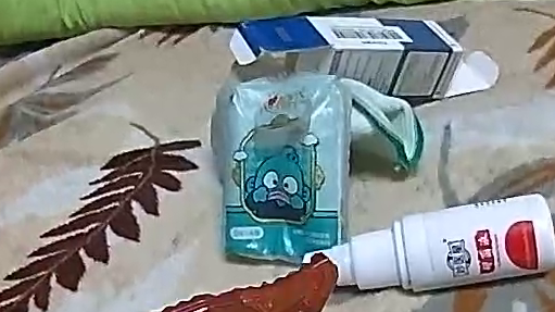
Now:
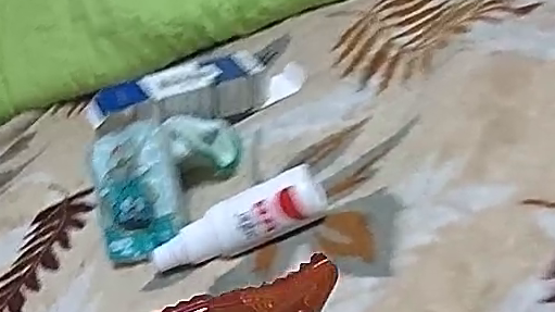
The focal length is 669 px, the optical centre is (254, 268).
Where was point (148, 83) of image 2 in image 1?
[319, 26]
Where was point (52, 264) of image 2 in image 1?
[130, 231]
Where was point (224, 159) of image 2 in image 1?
[406, 152]
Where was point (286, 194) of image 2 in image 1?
[517, 229]
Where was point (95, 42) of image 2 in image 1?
out of view
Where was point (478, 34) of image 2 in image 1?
out of view
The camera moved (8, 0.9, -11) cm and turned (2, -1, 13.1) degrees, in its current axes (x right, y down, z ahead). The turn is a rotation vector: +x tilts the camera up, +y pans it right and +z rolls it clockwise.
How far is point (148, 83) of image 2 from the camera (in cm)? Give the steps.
In image 1: (319, 26)
Lens distortion: too large to triangulate
Depth by eye ≈ 42.2 cm
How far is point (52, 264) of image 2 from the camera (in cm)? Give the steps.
In image 1: (130, 231)
Lens distortion: too large to triangulate
Depth by eye ≈ 44.6 cm
